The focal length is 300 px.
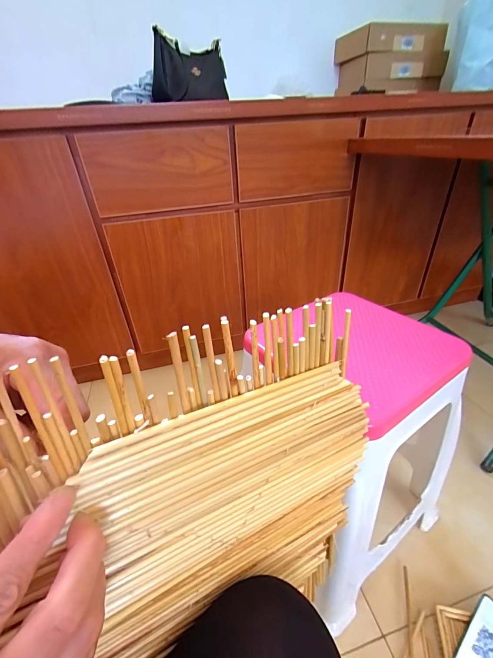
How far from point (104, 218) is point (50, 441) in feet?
2.591

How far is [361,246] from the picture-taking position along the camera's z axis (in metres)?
1.078

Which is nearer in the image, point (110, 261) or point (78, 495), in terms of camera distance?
point (78, 495)

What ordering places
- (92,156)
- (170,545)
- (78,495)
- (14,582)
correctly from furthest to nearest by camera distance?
(92,156) → (170,545) → (78,495) → (14,582)

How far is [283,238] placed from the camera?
3.311 feet

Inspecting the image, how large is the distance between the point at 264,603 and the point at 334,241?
39.61 inches

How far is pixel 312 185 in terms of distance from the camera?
0.929m

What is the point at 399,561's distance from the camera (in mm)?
587

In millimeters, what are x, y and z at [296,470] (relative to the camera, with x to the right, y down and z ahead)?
(43, 122, 258)

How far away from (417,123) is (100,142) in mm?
897

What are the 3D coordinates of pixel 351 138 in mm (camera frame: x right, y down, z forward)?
(308, -561, 878)

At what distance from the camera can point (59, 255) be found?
835mm

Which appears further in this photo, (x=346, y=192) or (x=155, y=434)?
(x=346, y=192)

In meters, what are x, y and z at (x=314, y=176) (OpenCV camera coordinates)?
(0.207, -0.467, 0.915)

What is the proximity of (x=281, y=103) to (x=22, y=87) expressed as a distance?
3.514 ft

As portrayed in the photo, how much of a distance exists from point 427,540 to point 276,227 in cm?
89.0

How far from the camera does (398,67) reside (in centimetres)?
119.4

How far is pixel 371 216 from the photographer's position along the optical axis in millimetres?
1050

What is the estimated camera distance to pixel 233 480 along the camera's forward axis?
222 millimetres

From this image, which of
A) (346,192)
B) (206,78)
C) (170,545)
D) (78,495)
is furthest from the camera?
(346,192)

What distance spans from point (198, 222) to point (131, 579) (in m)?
0.822

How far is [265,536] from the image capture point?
0.264 meters

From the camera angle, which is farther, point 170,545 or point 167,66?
point 167,66
